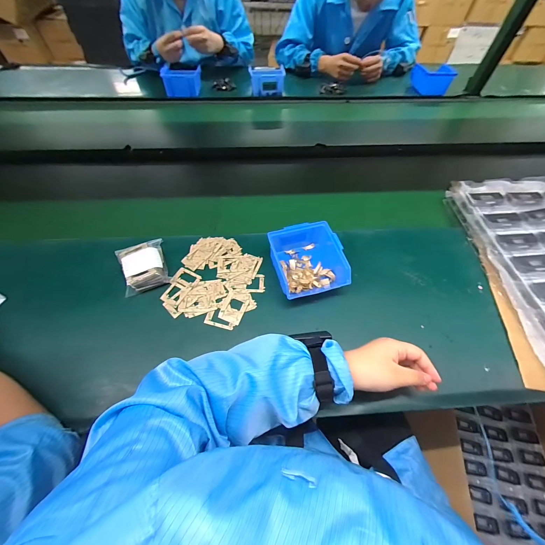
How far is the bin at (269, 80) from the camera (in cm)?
93.9
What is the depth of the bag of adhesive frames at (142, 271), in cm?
50.2
